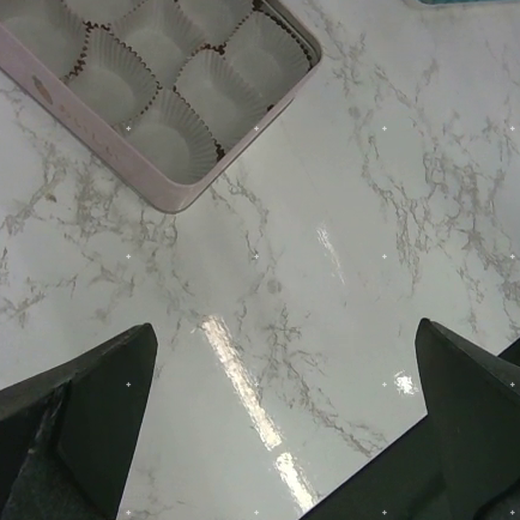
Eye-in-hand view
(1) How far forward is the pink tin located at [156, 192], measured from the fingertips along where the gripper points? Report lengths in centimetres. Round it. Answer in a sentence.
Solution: The gripper's remaining advance to be level with the pink tin located at [156, 192] is 17 cm.
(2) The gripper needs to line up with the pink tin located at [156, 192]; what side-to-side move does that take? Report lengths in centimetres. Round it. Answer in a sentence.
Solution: The sideways correction needed to align the end effector with the pink tin located at [156, 192] is 9 cm left.
